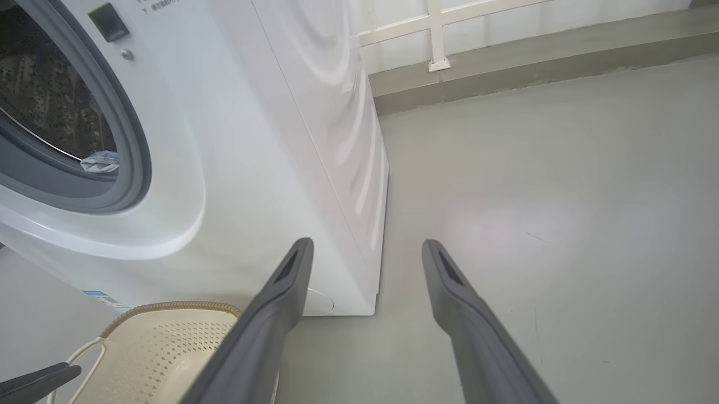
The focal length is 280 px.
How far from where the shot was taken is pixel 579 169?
538 mm

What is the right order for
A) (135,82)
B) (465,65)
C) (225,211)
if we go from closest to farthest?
(135,82) → (225,211) → (465,65)

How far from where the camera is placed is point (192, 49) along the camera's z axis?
0.173 meters

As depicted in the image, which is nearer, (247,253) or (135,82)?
(135,82)

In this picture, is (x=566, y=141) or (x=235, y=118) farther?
(x=566, y=141)

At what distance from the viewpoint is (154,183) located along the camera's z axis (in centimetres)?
29.0

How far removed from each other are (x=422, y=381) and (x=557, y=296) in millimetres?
220

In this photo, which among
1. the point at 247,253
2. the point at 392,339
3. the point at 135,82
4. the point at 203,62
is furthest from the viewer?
the point at 392,339

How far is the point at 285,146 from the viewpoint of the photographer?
0.721 ft

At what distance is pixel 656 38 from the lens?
0.709 metres

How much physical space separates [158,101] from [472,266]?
45.9cm

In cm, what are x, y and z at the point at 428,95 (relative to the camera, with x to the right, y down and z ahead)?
(21.9, -33.3, 86.4)

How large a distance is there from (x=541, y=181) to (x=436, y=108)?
0.467 metres

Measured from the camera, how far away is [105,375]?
1.263ft

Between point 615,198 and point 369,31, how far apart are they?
77.4cm

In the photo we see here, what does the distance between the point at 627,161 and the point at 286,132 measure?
0.651 metres

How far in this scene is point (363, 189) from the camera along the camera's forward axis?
42.9cm

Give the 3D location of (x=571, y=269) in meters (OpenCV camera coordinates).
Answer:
(0.313, 0.101, 0.397)

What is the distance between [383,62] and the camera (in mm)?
944

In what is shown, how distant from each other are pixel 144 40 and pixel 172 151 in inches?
3.90

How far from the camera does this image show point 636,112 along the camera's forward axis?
616mm

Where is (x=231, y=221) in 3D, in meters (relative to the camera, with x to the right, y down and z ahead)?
(-0.136, 0.023, 0.288)

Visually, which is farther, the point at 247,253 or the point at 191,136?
the point at 247,253
